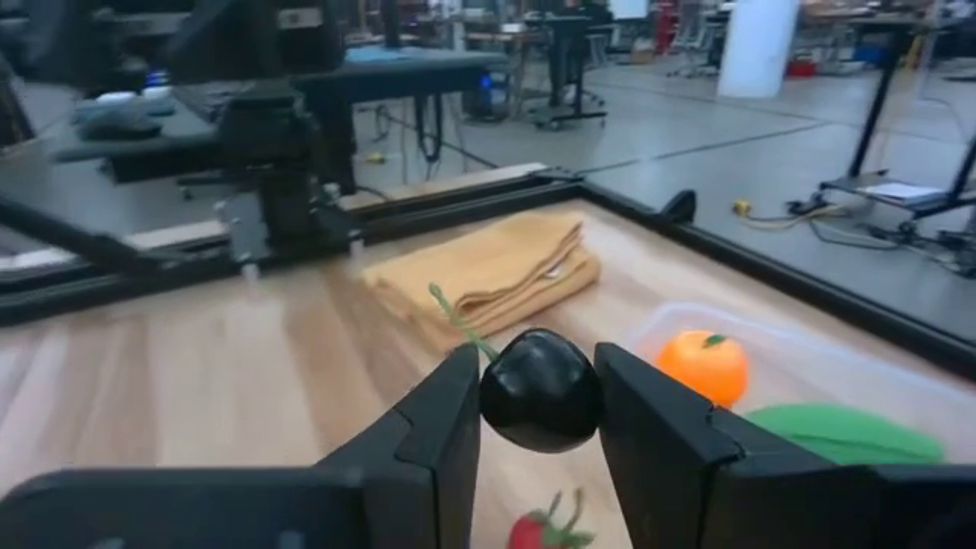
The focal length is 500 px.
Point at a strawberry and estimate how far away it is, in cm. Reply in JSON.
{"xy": [534, 525], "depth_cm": 22.0}
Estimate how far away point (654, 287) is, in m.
0.457
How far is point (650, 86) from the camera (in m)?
5.884
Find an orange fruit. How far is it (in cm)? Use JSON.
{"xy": [703, 359], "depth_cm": 29.0}
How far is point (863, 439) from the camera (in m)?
0.234
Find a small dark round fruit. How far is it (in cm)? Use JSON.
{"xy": [540, 382], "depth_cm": 9.5}
